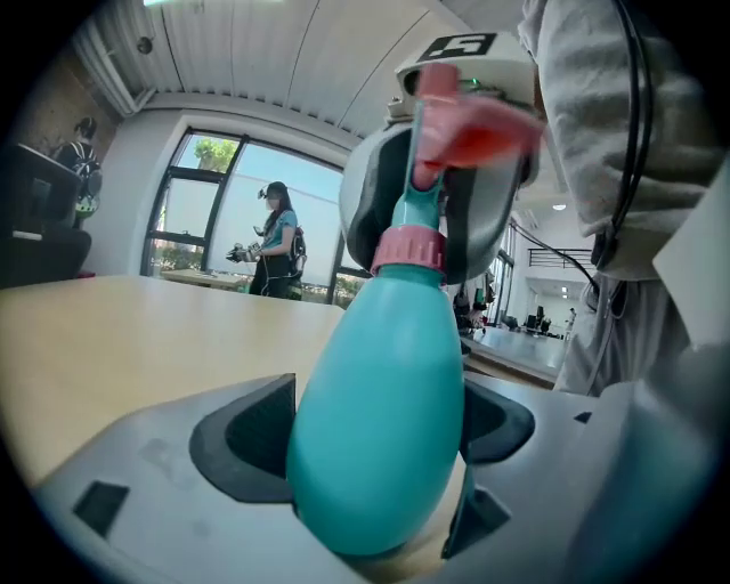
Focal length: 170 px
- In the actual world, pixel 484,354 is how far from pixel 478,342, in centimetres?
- It's about 67.5 cm.
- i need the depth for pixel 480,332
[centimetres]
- 378.1 cm from the camera.
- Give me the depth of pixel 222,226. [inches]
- It's about 68.3 in away.
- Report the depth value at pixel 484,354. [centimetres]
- The depth is 220.6 cm.
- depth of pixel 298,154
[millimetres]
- 2006 mm.
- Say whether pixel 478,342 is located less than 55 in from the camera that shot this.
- No
